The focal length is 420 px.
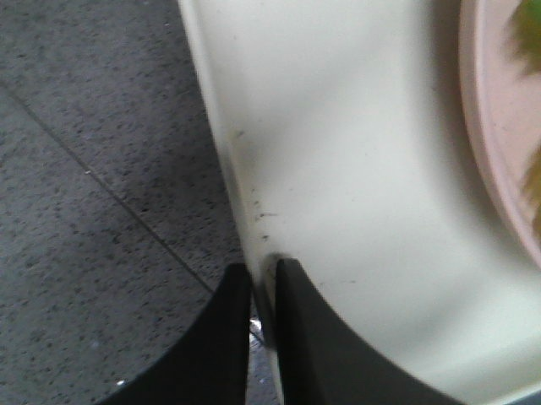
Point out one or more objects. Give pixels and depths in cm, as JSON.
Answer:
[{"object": "pink plate", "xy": [499, 143], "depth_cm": 13.2}]

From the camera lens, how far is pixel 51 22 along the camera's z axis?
230 millimetres

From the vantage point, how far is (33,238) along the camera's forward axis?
0.235 meters

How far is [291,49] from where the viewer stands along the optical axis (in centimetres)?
12.3

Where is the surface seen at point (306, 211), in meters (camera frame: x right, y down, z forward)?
(0.014, 0.008, 0.131)

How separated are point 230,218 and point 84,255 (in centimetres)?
8.5

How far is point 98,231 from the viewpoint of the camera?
0.242 meters

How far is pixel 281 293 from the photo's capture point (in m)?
0.098

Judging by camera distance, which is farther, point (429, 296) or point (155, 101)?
point (155, 101)

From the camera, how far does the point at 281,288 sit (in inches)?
3.93

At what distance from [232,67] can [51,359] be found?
197mm

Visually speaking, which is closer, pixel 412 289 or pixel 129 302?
pixel 412 289

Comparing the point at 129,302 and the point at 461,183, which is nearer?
the point at 461,183

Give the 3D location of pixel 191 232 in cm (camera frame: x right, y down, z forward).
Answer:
(-4.2, 2.8, 25.1)

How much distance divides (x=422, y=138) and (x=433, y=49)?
2.8 cm

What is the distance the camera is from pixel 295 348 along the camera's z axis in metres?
0.078

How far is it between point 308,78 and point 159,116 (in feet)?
0.483

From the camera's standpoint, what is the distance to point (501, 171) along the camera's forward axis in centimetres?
13.0
